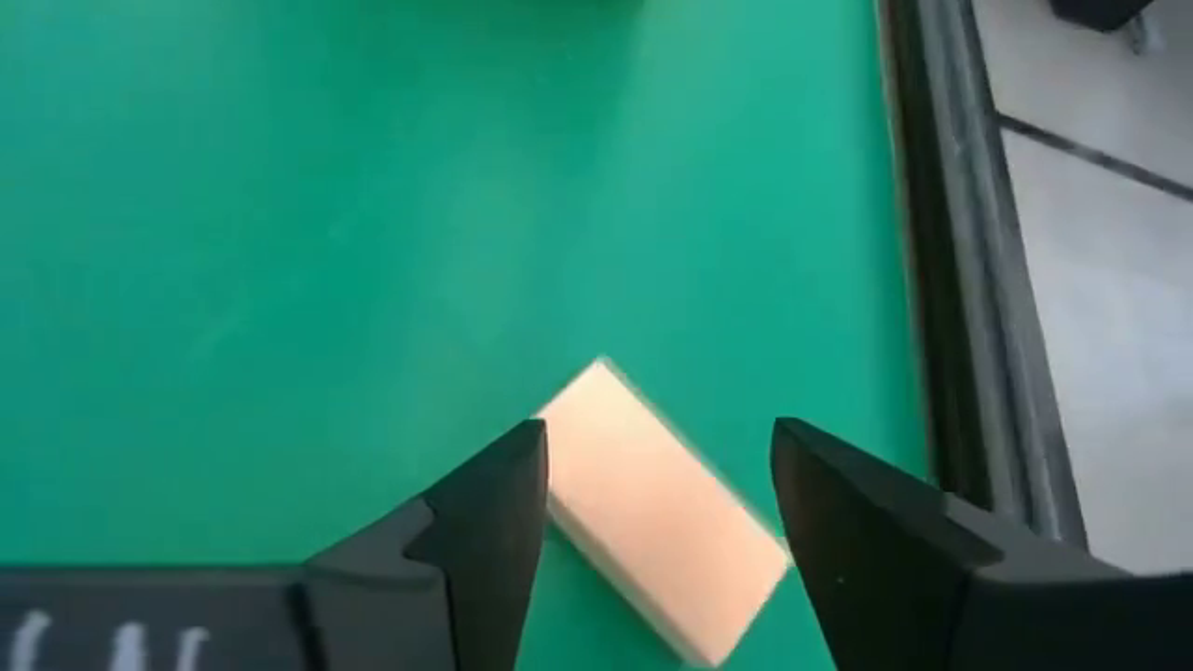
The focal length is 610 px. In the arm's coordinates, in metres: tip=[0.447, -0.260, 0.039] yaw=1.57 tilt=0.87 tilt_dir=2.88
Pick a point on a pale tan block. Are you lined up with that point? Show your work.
Pale tan block: at (657, 526)
Going straight down, the gripper lands at: (611, 478)
Gap right in the image ≈ 0.011 m
Gap up in the image ≈ -0.009 m
Image right, in the arm's axes = (cos(yaw), sin(yaw)) = (cos(1.57), sin(1.57)) = (0.001, 1.000)
Image up, in the arm's axes = (-sin(yaw), cos(yaw)) = (-1.000, 0.001)
Move = gap right * image right + gap up * image up = 0.011 * (0.001, 1.000) + (-0.009) * (-1.000, 0.001) = (0.009, 0.011) m
Target = tip + move = (0.447, -0.260) + (0.009, 0.011) = (0.456, -0.249) m
Distance to move = sqrt(0.009^2 + 0.011^2) = 0.014 m
Lined up (within 0.02 m)? 0.014 < 0.02, so yes
